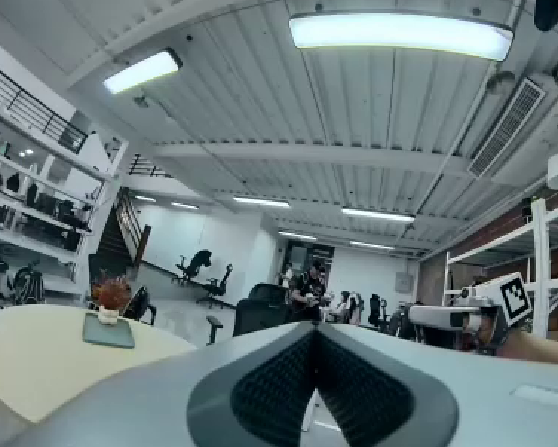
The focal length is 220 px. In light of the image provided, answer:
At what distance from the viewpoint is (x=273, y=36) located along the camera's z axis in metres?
1.425

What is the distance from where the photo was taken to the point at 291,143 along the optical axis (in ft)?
9.362

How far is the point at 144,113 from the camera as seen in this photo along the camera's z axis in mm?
3000

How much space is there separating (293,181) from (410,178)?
6.760 ft

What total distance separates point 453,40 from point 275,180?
3628 mm

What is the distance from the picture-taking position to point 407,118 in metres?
1.803

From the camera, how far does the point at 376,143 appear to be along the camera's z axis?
2.334 meters

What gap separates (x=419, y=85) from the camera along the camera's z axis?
1.412 metres

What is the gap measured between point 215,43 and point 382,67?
55.99 inches

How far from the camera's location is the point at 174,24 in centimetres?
126.8

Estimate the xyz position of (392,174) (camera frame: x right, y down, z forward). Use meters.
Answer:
(1.602, -0.696, 2.864)

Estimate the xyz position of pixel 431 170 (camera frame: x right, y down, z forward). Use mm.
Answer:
(1713, -602, 2133)

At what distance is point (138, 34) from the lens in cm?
140.2

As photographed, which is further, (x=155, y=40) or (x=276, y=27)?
(x=155, y=40)

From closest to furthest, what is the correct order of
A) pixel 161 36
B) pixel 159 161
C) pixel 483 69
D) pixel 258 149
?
pixel 483 69 < pixel 161 36 < pixel 258 149 < pixel 159 161

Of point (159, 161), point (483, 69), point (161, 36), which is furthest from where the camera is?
point (159, 161)

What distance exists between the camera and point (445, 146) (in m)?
1.946

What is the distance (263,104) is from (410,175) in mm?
2174

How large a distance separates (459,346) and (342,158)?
2561 millimetres

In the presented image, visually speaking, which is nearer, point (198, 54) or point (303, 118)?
point (198, 54)

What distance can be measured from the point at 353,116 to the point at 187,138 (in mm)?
2697

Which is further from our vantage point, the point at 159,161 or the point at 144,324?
the point at 159,161

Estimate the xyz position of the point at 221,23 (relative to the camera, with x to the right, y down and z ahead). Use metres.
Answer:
(-0.510, -1.568, 1.396)
